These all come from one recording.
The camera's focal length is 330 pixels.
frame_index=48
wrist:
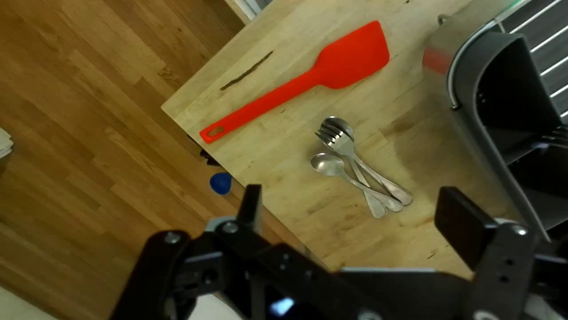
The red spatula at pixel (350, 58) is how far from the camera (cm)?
38.2 centimetres

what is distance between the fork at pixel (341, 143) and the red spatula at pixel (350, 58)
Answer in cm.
11.0 centimetres

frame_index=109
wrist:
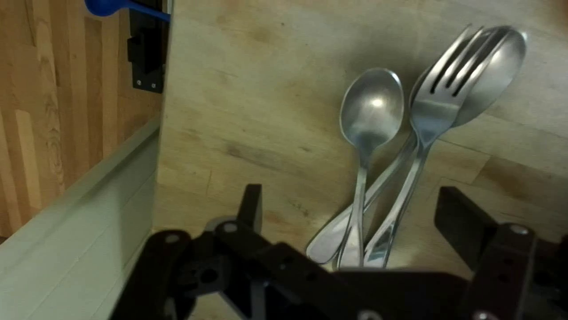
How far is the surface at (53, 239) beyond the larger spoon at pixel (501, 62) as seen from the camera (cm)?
46.3 centimetres

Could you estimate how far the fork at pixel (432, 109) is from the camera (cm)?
18.1 centimetres

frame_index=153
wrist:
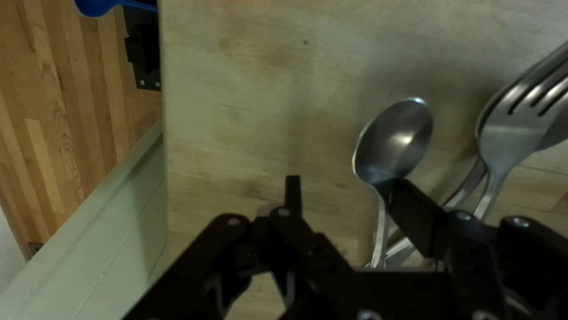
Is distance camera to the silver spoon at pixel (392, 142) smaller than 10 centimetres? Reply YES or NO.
NO

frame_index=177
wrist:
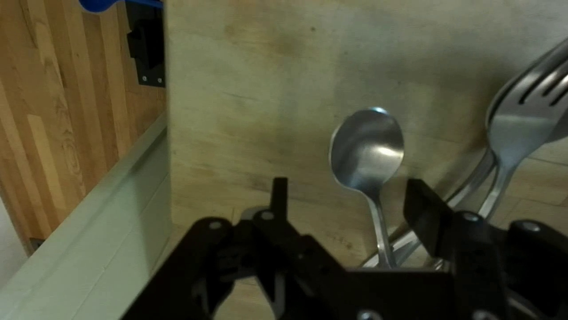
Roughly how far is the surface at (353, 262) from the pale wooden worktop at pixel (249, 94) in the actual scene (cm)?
12.6 centimetres

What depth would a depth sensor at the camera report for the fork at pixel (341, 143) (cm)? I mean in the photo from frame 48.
43.5 centimetres

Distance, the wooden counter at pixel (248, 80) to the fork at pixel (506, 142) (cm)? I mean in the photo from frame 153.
11.4 centimetres

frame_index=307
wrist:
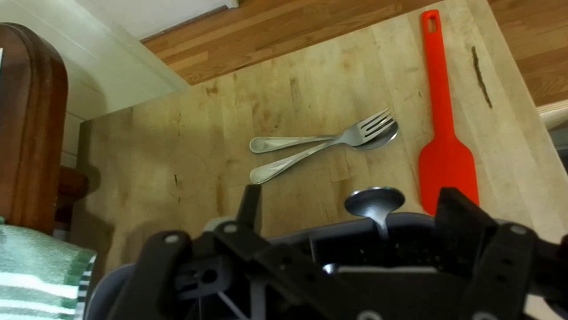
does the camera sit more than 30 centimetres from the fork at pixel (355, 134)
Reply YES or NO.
YES

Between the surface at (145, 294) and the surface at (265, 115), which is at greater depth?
the surface at (265, 115)

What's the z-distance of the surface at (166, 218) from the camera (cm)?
46.1 centimetres

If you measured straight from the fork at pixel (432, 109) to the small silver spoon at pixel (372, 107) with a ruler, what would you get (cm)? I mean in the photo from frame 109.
3.4 centimetres

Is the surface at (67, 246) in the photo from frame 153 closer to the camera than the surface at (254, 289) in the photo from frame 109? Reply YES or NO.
NO

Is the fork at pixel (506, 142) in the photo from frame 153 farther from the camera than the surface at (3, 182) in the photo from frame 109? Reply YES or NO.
NO

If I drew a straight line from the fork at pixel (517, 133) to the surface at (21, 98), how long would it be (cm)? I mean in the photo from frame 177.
152.6 centimetres

